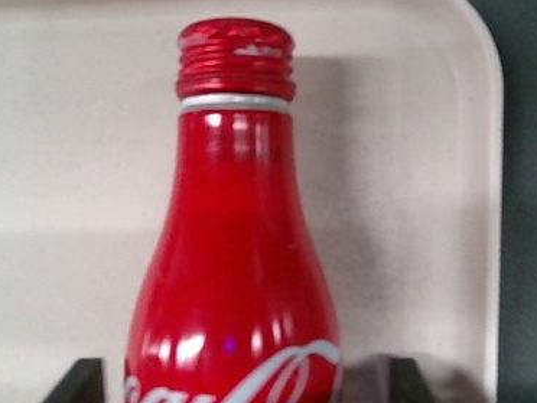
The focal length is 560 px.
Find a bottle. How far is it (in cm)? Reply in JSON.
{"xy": [231, 363], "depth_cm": 11.7}
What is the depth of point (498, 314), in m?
0.163
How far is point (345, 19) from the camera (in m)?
0.170
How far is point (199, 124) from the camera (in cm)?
13.3
